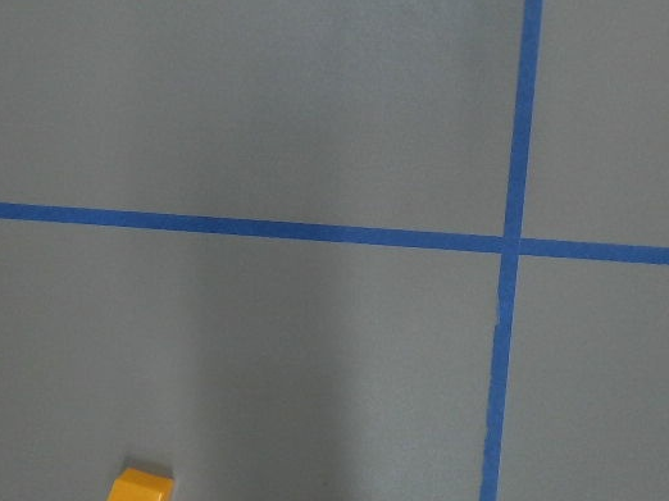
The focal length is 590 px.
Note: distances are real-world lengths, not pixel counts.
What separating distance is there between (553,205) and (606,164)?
37 mm

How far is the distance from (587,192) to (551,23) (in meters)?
0.099

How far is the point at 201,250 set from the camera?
0.363 meters

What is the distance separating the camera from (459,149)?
13.73 inches

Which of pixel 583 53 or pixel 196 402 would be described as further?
pixel 196 402

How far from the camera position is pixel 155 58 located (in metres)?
0.361

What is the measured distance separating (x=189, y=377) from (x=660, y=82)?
0.326m

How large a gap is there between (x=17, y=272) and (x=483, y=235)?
29.1 cm

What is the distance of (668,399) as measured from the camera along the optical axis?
34.4 centimetres

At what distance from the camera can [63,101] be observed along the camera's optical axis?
0.366m

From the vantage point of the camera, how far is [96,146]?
365 mm

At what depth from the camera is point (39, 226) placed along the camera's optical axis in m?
0.370

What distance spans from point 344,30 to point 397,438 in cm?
24.6

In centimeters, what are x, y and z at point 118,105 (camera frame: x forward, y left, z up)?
(36.4, 13.3, 8.9)

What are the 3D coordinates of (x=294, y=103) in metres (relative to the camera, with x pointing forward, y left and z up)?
(0.355, 0.024, 0.088)

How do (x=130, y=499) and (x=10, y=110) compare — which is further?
(x=10, y=110)

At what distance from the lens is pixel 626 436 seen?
1.137ft

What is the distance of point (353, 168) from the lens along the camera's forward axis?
354 mm

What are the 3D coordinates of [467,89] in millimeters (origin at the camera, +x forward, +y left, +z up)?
(347, -77, 94)

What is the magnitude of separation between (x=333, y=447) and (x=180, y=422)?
0.097 metres
